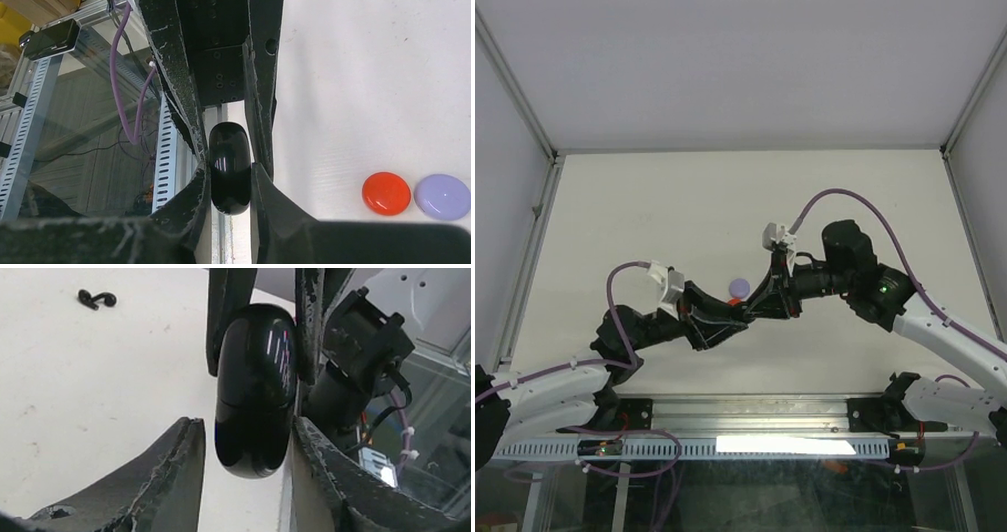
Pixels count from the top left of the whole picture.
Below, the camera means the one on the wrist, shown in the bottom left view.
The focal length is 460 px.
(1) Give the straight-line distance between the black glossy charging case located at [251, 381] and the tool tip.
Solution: I estimate 3.6 centimeters.
